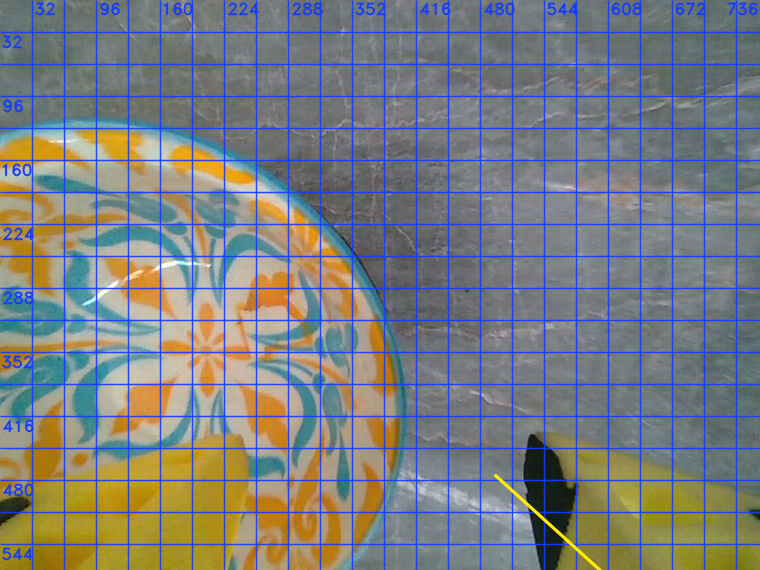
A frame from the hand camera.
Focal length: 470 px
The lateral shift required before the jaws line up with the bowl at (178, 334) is six centimetres to the left.
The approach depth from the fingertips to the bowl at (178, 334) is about five centimetres.
